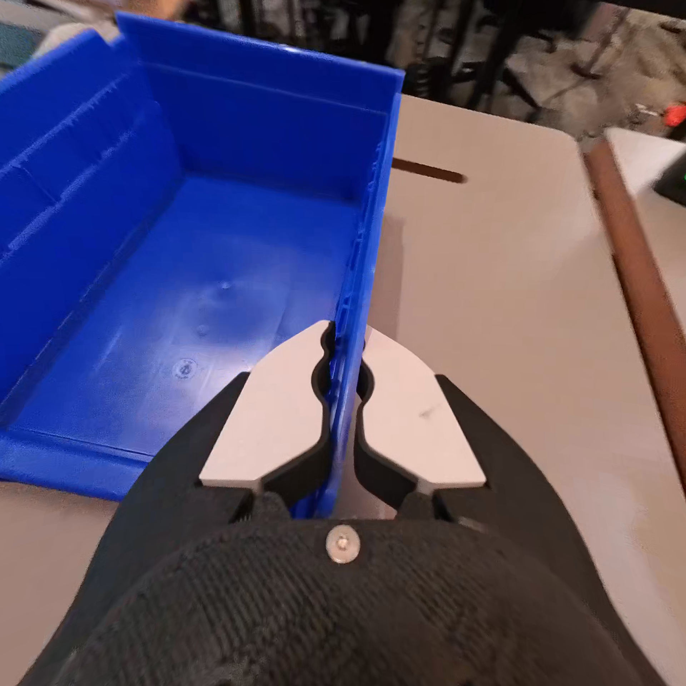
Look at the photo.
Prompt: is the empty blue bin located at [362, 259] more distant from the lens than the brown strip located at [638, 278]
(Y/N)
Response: N

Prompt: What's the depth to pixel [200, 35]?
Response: 0.205 m

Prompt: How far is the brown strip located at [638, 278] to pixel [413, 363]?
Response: 0.330 m

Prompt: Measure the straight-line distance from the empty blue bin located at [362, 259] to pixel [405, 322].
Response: 0.107 m

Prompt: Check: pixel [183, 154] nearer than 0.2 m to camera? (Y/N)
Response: N

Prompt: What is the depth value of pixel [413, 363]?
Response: 0.100 m

